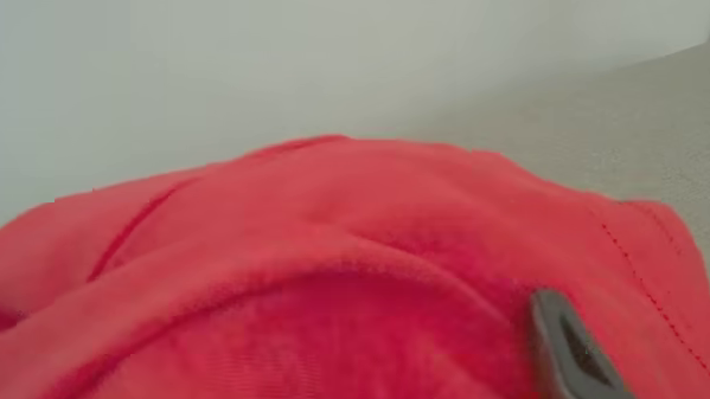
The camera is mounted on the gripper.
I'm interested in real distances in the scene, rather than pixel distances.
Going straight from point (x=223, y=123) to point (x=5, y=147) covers 158 millimetres.
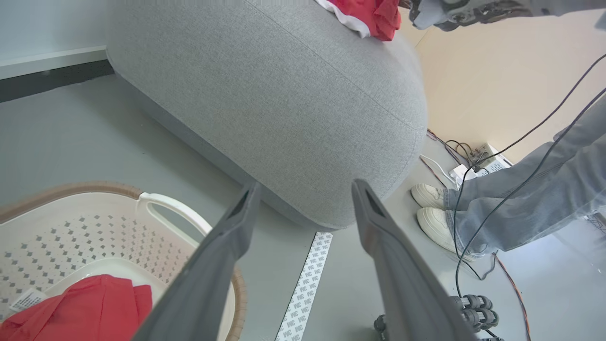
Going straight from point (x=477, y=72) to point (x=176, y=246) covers 1451 millimetres.
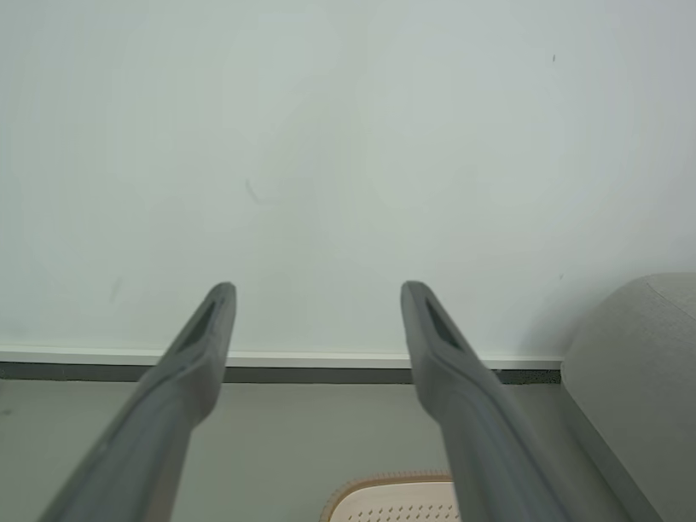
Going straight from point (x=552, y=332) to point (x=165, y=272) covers 722 millimetres.
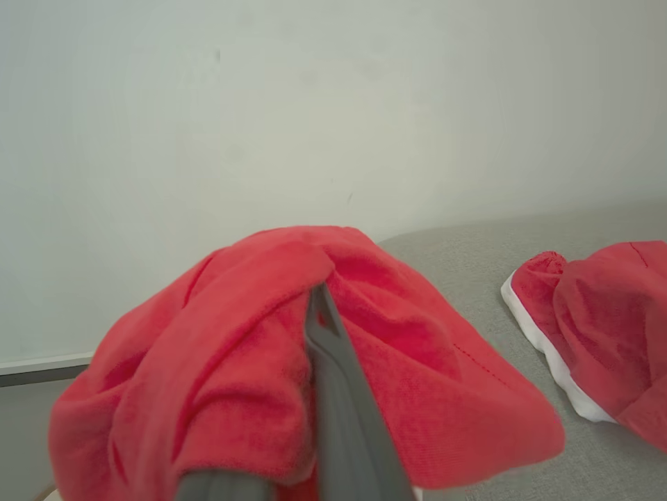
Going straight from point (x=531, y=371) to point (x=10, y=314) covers 866 millimetres.
